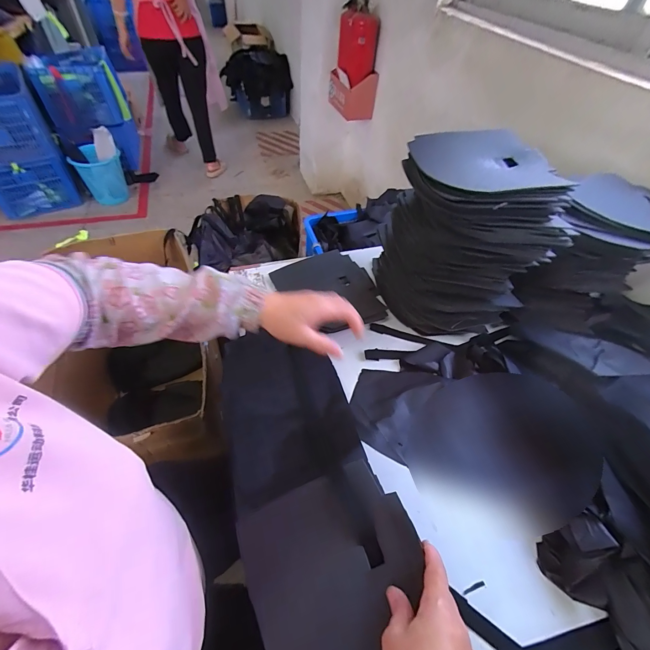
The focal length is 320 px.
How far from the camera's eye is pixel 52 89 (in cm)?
181.5

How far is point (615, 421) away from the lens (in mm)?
466

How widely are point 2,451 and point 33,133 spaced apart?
85.91 inches

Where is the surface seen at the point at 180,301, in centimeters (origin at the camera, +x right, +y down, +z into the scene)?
(-16.7, -2.8, 37.3)

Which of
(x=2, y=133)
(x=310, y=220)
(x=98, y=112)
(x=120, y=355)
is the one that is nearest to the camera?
(x=310, y=220)

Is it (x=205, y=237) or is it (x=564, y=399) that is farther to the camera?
(x=205, y=237)

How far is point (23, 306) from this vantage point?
10.38 inches

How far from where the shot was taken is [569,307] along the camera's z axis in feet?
2.184

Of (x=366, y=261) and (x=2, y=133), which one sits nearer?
(x=366, y=261)

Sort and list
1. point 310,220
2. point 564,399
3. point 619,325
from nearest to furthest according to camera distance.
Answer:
point 564,399, point 619,325, point 310,220

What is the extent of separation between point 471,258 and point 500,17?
935 millimetres

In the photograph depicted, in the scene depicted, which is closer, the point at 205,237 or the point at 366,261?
the point at 366,261

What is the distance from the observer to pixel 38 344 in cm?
27.3

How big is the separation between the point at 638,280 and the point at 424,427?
0.611 meters

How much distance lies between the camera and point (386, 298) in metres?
0.655

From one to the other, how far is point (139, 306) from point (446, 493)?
1.586 ft

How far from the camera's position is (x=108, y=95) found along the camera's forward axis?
1.903 metres

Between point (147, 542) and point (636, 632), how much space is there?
529mm

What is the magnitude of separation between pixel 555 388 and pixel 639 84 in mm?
646

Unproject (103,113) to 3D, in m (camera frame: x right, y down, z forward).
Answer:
(-1.349, -1.285, 1.960)

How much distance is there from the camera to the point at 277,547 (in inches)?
15.25

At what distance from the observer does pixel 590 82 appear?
703mm

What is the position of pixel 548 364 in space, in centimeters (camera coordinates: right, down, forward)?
(40.0, 7.0, 57.5)
